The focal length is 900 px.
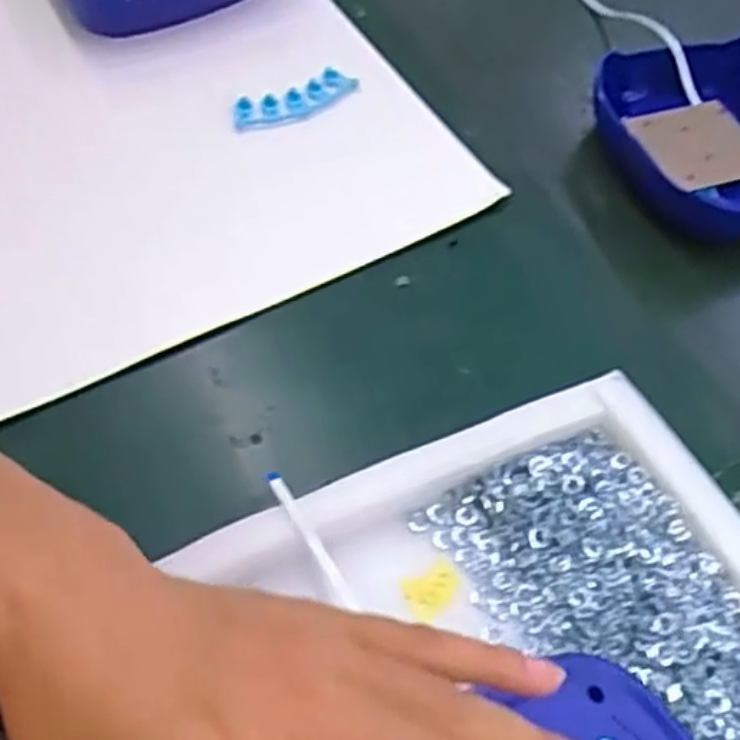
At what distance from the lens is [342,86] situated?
2.145 feet

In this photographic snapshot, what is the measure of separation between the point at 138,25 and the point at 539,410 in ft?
1.474

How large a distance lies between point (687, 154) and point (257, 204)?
0.353m

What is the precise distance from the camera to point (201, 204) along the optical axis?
804 mm

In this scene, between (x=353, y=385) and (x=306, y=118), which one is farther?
(x=306, y=118)

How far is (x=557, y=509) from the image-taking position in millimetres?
440

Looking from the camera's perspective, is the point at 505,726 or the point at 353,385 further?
the point at 353,385

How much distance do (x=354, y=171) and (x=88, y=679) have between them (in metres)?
0.512

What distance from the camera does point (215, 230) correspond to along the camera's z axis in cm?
82.2

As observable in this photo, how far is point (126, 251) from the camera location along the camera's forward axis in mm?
899

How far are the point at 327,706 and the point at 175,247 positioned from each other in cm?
67.1

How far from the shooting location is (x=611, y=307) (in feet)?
1.770

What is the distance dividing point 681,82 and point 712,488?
0.337m

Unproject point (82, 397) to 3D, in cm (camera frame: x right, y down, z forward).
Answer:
(-16.2, 1.6, 50.6)

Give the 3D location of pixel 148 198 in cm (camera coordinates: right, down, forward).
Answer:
(-20.6, -16.0, 83.6)

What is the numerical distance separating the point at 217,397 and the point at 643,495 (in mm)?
241

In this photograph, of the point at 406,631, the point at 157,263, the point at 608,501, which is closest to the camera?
the point at 406,631

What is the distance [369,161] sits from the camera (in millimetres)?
691

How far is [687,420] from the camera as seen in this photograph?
0.505 meters

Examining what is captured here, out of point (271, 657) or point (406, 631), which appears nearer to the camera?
point (271, 657)

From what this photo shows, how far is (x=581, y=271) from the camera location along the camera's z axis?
547 mm

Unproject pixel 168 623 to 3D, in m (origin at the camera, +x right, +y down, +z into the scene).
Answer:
(-0.062, 0.077, 0.275)

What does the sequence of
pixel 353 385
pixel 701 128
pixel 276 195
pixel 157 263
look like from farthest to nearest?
pixel 157 263
pixel 276 195
pixel 701 128
pixel 353 385
